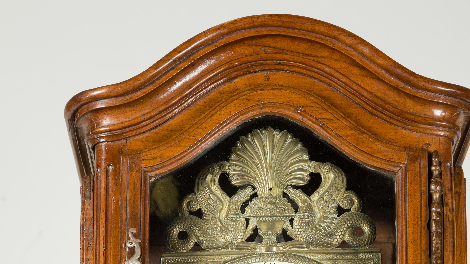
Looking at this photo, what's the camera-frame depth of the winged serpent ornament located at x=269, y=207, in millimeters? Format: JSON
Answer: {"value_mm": 1172}
